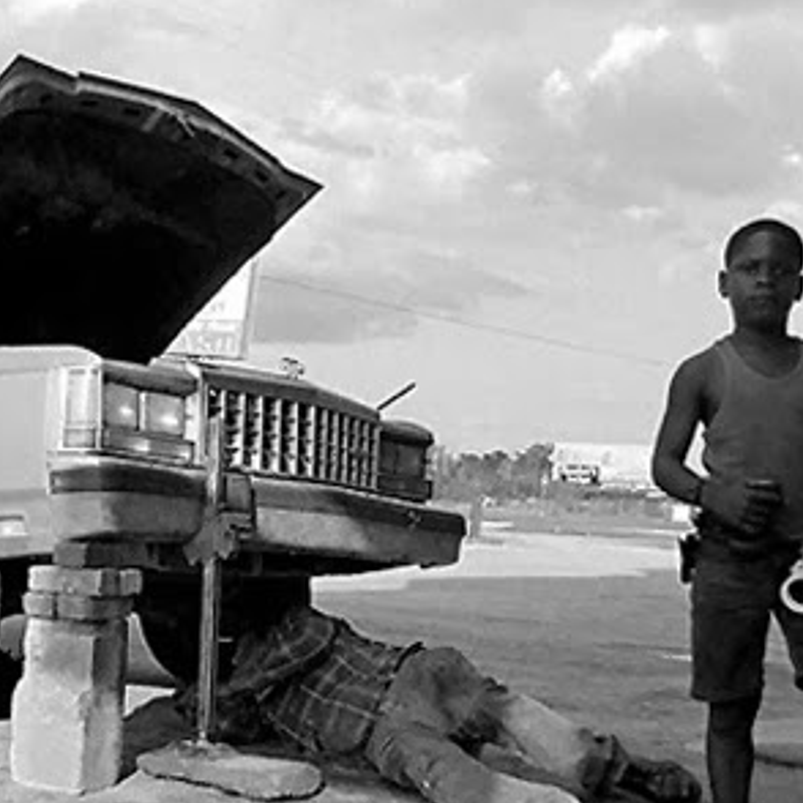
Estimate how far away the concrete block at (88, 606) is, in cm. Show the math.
Edges: (49, 607), (130, 612)
Actual size ≈ 24.6 cm
Size in the image = √((130 − 49)² + (612 − 607)²) = 81 px
Focal length ≈ 1410 px
Distance = focal length × actual size ÷ size in the image = 1410 × 24.6 ÷ 81 = 428.2 cm
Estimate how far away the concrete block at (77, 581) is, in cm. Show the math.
Edges: (27, 579), (141, 584)
Actual size ≈ 34.4 cm
Size in the image = √((141 − 27)² + (584 − 579)²) = 114 px
Distance = focal length × actual size ÷ size in the image = 1410 × 34.4 ÷ 114 = 425.5 cm
